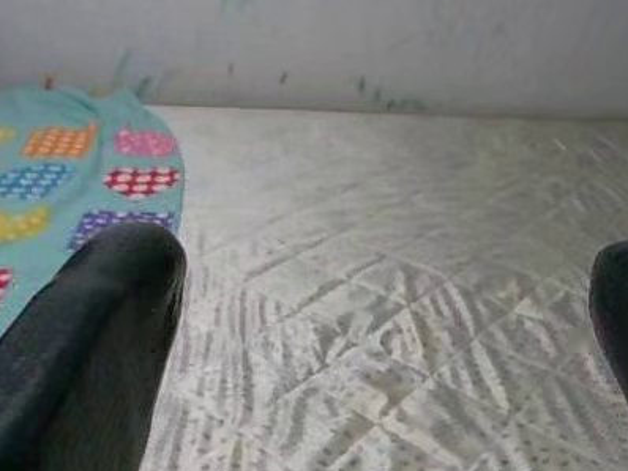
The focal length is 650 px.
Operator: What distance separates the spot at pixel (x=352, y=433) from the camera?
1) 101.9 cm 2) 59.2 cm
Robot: 2
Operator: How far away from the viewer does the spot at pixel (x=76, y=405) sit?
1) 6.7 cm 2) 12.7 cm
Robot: 1
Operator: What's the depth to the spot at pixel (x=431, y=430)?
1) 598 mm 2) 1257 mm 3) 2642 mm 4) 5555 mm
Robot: 1
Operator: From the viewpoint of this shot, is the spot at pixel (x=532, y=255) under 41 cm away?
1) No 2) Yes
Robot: 1
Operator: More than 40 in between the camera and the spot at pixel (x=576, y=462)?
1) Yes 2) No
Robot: 2
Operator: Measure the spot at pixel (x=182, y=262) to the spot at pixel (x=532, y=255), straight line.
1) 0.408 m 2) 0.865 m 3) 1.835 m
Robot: 2
